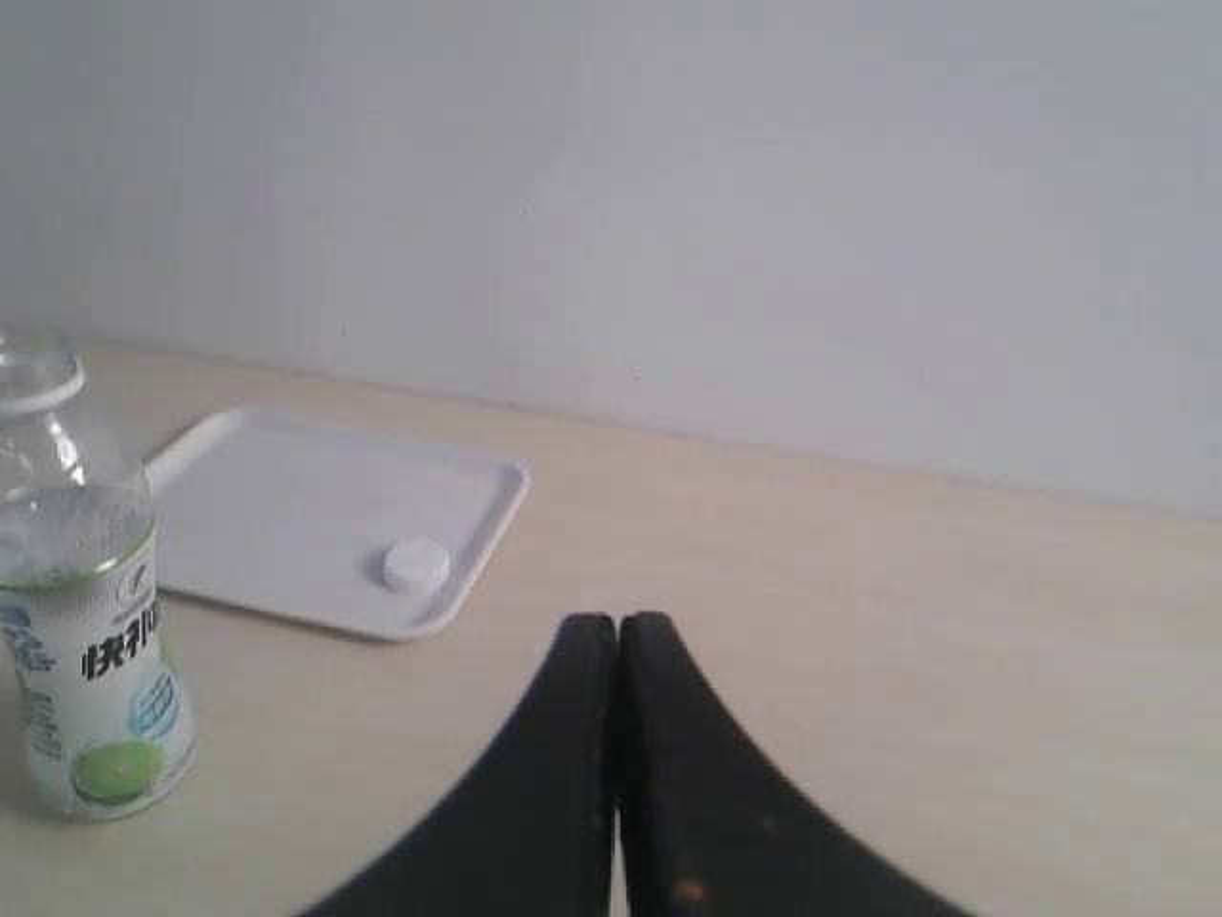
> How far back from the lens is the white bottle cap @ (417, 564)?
0.606 meters
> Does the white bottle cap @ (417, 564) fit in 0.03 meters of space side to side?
No
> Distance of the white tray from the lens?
0.651 meters
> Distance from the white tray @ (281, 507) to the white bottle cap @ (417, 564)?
0.116 meters
